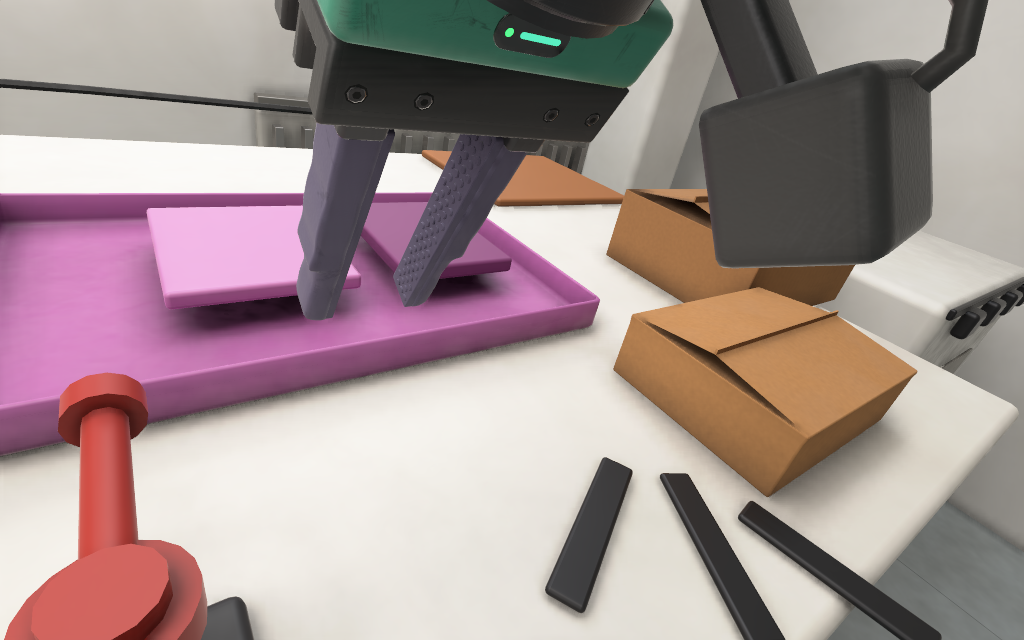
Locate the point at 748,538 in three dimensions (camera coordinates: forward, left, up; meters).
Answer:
(0.334, -0.159, -0.147)

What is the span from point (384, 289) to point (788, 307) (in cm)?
42.1

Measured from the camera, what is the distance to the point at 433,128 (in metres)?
0.12

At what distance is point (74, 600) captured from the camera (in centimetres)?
14.3

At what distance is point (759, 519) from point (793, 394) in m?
0.10

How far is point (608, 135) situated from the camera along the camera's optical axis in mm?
1793

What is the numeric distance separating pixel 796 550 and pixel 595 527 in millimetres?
137

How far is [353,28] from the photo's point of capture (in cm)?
8.8

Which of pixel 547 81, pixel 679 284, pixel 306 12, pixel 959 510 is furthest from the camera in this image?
pixel 959 510

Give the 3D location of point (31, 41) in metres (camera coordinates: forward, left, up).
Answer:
(1.109, 1.073, 0.622)

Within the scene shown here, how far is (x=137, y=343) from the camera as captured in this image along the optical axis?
1.227 feet

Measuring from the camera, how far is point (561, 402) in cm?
42.1

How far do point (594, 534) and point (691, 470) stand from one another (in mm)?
116

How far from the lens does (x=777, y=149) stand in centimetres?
6.4

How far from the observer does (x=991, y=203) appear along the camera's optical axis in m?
1.45

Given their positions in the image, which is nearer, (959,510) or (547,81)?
(547,81)

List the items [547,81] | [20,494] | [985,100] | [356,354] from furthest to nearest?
[985,100] > [356,354] > [20,494] > [547,81]

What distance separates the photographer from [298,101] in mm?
1422

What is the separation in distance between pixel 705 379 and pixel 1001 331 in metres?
1.68

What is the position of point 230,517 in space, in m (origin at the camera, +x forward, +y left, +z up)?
(0.275, 0.156, -0.110)

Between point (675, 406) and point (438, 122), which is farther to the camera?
point (675, 406)

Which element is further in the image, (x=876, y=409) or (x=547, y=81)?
(x=876, y=409)

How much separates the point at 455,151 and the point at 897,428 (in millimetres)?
538
